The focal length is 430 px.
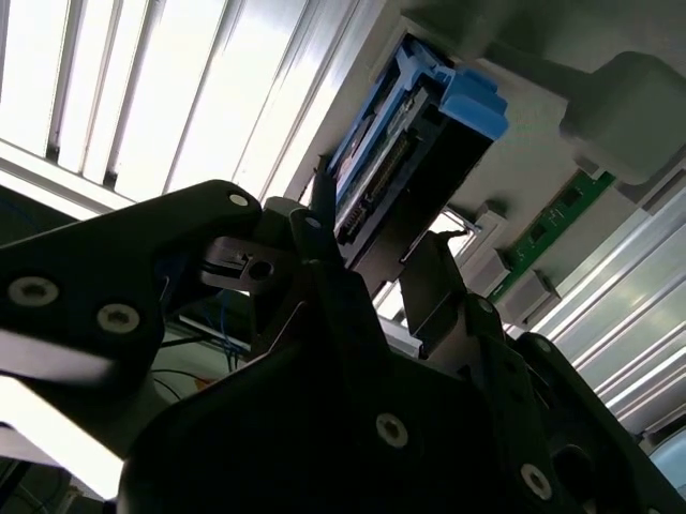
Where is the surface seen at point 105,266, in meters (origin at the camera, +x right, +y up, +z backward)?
(-0.040, -0.002, -0.072)

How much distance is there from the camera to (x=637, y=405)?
0.383 meters

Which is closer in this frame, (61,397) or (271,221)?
(61,397)

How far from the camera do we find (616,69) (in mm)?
115

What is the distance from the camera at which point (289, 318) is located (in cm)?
9.3

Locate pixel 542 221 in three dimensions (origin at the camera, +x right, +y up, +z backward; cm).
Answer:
(13.1, 2.2, -27.5)

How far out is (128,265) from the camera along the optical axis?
74 millimetres

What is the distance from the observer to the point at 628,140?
118mm

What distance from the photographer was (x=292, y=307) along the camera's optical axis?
0.314 ft

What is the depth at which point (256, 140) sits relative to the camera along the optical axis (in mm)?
272

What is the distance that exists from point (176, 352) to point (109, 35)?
3.854 feet

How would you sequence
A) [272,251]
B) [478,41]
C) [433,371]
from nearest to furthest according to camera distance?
[433,371]
[272,251]
[478,41]

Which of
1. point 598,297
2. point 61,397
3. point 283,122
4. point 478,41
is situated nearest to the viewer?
point 61,397

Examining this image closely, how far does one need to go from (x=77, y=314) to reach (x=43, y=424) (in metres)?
0.018

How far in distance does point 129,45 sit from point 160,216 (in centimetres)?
21.1

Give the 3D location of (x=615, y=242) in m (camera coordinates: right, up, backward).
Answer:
(0.192, 0.008, -0.294)

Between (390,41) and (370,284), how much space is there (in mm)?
144

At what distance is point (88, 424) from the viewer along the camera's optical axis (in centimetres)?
6.0

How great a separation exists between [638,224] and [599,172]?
0.077m

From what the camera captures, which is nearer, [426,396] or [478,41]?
[426,396]

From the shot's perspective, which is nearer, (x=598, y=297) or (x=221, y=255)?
(x=221, y=255)

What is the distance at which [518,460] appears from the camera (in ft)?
0.223

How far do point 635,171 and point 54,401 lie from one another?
149 millimetres
